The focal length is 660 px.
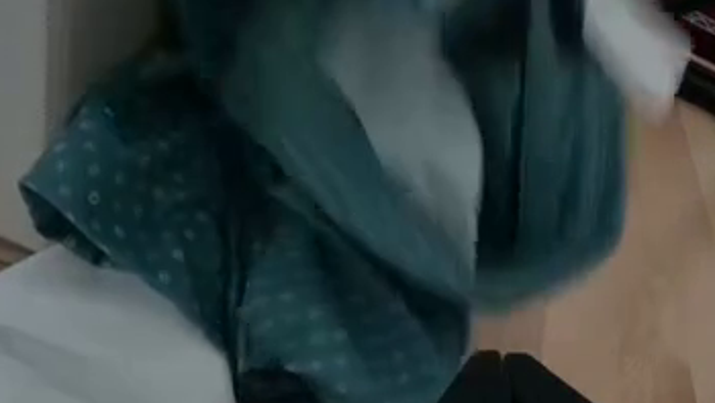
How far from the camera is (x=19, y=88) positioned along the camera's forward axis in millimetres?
214

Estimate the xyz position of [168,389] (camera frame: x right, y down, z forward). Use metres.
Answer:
(-0.053, 0.054, 0.193)

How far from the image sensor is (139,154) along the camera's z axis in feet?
0.656

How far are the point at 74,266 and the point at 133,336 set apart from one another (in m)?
0.031

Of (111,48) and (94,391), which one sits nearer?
(94,391)

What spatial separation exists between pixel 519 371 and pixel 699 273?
35.0 centimetres

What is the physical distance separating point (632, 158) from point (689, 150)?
0.094 metres

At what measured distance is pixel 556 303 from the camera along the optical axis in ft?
1.041

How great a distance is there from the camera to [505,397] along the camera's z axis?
0.084 metres

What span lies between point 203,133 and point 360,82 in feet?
0.196

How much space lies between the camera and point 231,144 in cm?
21.2

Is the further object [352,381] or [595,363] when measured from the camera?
[595,363]

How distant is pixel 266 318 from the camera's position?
0.654ft

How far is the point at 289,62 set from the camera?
7.19 inches

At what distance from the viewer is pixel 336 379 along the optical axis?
0.648ft

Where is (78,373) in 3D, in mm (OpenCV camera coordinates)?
(-75, 47, 187)

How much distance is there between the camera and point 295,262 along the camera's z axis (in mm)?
205

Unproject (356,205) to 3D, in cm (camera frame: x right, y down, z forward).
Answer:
(0.0, 0.1, 18.2)

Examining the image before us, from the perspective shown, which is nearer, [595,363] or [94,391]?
[94,391]

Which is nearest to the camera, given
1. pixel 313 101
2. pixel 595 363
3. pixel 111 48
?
pixel 313 101

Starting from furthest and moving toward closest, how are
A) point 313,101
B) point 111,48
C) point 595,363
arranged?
point 595,363
point 111,48
point 313,101

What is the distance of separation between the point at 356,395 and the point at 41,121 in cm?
12.7

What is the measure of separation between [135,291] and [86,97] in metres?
0.061
